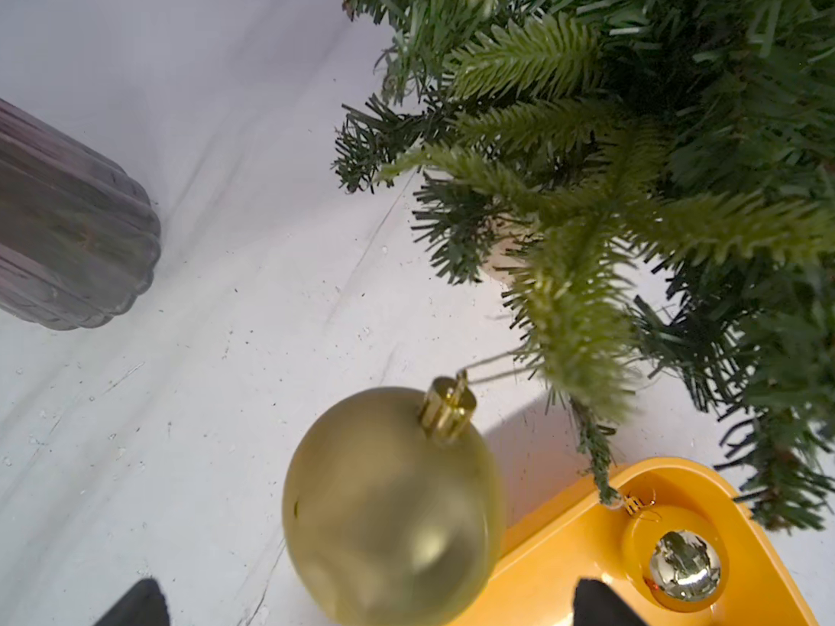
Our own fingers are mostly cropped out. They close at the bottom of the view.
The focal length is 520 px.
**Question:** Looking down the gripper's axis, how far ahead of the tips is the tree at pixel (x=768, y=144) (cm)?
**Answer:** Around 7.0 centimetres forward.

